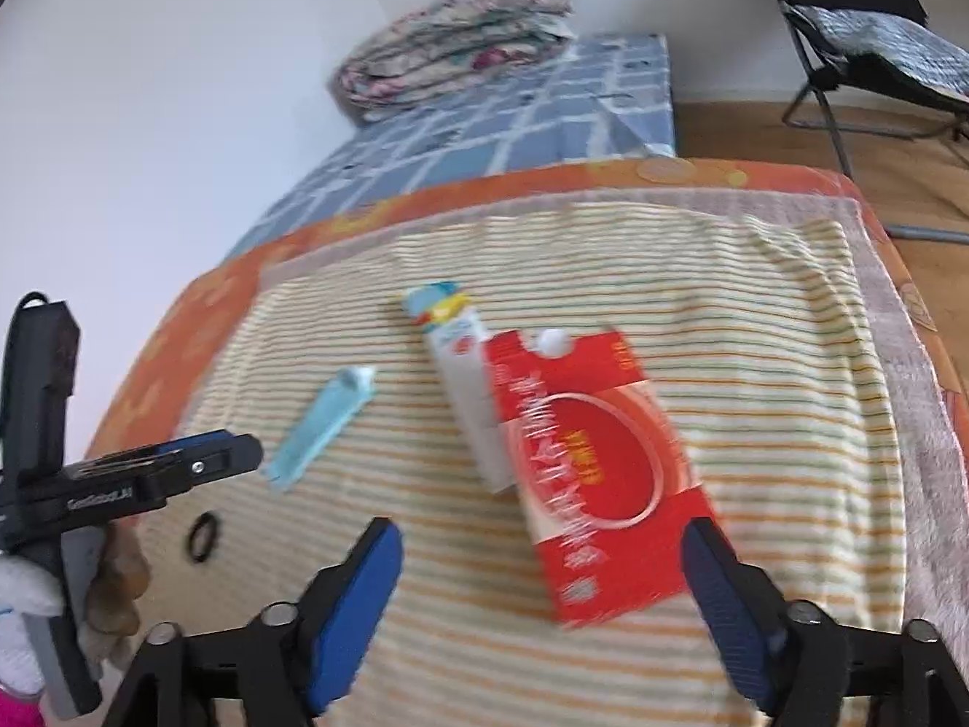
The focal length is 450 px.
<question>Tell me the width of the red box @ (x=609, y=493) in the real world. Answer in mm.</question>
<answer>73</answer>
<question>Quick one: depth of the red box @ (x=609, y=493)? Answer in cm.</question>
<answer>18.4</answer>
